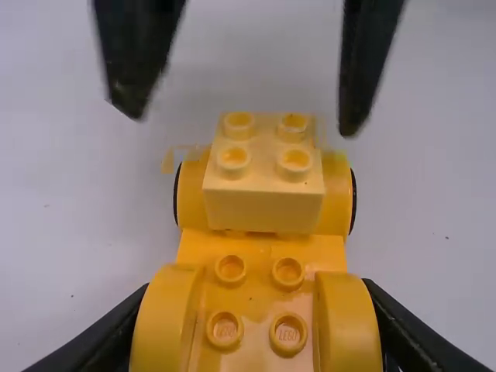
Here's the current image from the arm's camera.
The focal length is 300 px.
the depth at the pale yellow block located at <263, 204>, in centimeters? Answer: about 8.4 cm
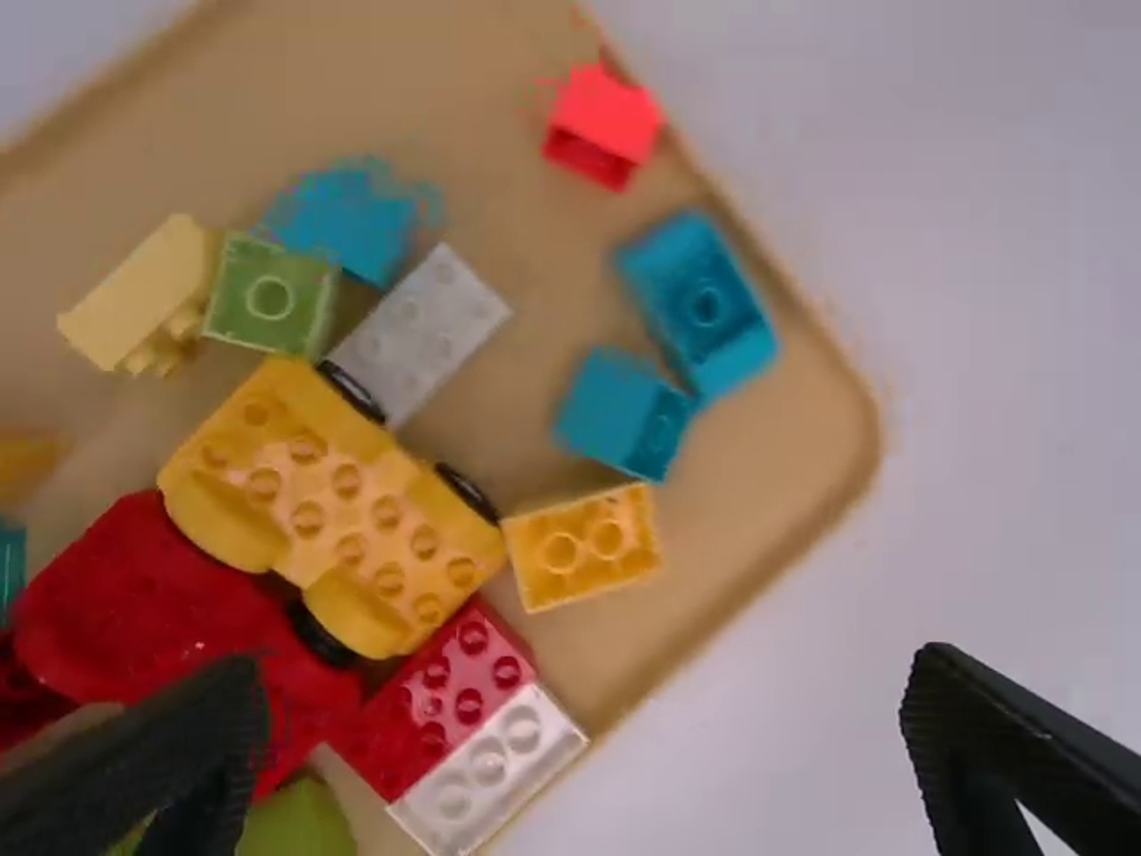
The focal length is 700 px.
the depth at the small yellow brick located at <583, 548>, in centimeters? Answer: about 23.0 cm
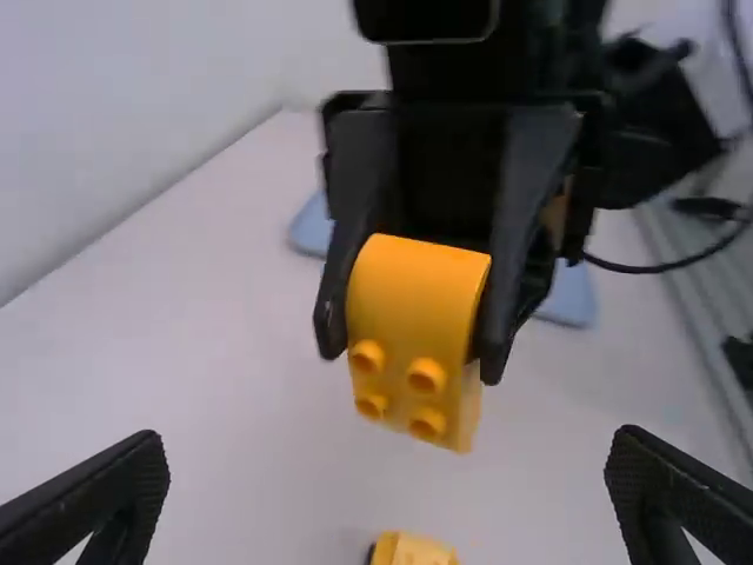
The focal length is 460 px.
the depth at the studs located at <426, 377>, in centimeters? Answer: about 10.3 cm
